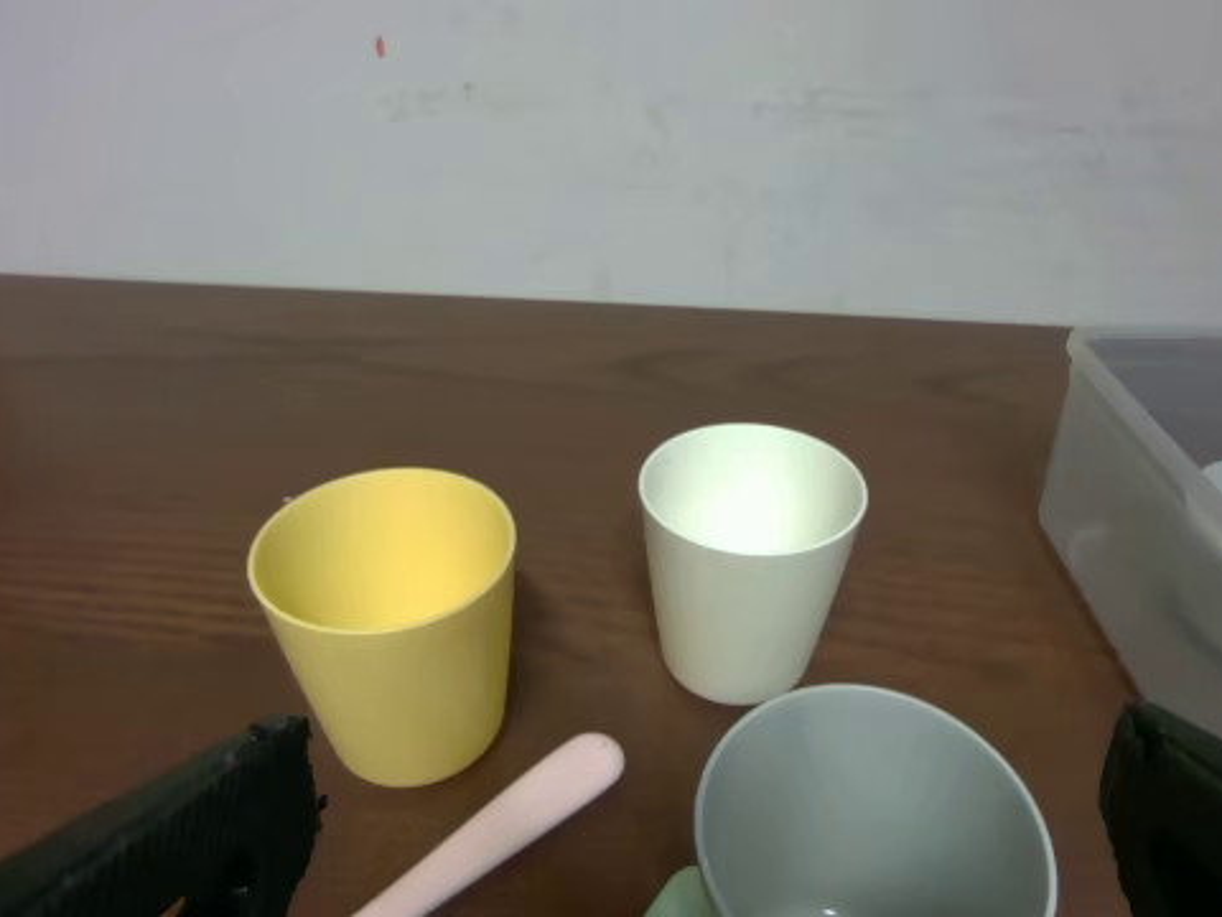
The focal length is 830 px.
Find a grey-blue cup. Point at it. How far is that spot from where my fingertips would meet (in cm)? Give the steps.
Where the fingertips would meet: at (685, 753), depth ≈ 9.5 cm
Grey-blue cup: at (866, 813), depth ≈ 21.9 cm
Forward = object depth - fingertip depth = 21.9 - 9.5 = 12.4 cm
Right of the fingertips ≈ 4.7 cm
Down from the fingertips ≈ 6.0 cm
Distance = sqrt(forward^2 + right^2 + down^2) = sqrt(12.4^2 + 4.7^2 + 6.0^2) = 14.6 cm
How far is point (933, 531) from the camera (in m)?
0.40
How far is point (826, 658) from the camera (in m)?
0.33
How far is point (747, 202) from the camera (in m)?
0.56
